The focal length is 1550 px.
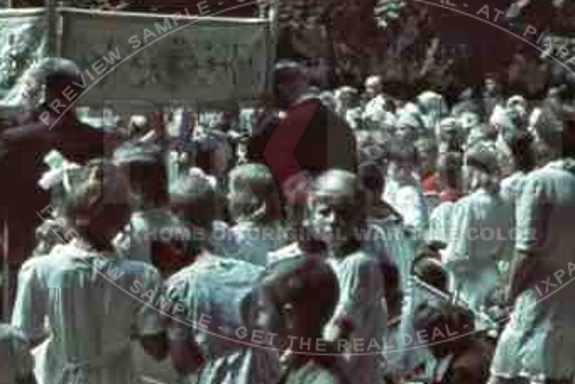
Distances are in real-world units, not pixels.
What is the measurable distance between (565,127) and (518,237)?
1.25ft

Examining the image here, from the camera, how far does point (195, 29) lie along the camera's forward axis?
4993 millimetres

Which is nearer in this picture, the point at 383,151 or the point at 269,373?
the point at 269,373

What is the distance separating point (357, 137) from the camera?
5471 mm

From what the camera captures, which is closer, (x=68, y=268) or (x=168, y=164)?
(x=68, y=268)

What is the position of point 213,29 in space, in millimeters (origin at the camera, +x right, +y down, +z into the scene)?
(-236, -521, 4988)

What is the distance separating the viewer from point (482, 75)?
5.00 metres

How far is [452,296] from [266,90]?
973 mm

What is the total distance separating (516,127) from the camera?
198 inches

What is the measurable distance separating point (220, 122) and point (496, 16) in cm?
114

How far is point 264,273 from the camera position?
4353 mm

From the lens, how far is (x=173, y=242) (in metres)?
4.61

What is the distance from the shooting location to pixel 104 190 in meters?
4.44

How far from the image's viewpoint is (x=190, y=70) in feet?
16.8

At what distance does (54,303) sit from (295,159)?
0.99 m

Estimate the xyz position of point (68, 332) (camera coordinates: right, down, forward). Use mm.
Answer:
(-615, 394, 4387)

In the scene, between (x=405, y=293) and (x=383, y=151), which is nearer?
(x=405, y=293)

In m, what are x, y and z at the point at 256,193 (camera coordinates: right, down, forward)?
(-0.09, 0.00, 4.57)

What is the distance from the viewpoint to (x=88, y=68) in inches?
195

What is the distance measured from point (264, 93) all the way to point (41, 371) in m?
1.33

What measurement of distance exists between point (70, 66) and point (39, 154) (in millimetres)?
304
